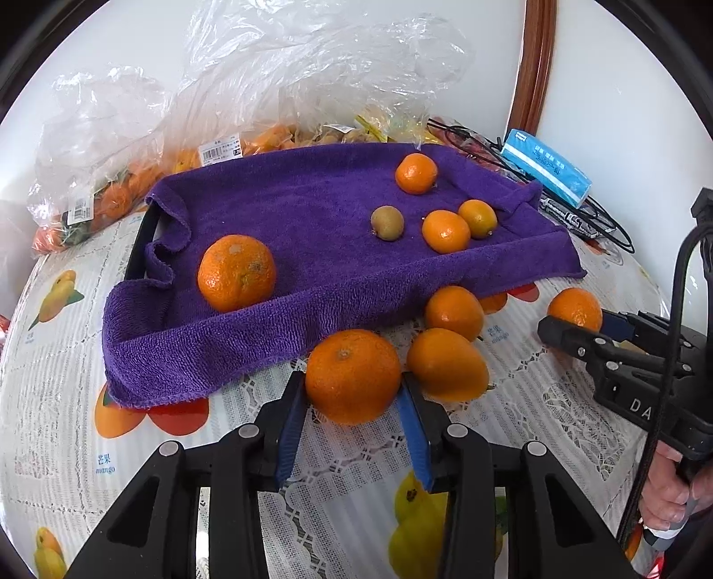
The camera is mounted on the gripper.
### How much distance separates the camera from the point at column 210, row 155 (m)? Number only.
0.258

### Report the depth value at the point at column 270, row 248. Use m. Number only.
0.183

### distance camera the point at column 489, row 430
Use m. Number only.
0.115

### What's the additional depth of the point at column 250, row 115 compared with the point at column 389, row 521 (m)? Number only.
0.150

### For the point at column 535, row 406 and the point at column 141, row 372, whose distance to the camera is larger?
point at column 535, row 406

### Q: distance between the point at column 389, row 521 and the point at column 270, row 248 (m)? Number only.
0.177

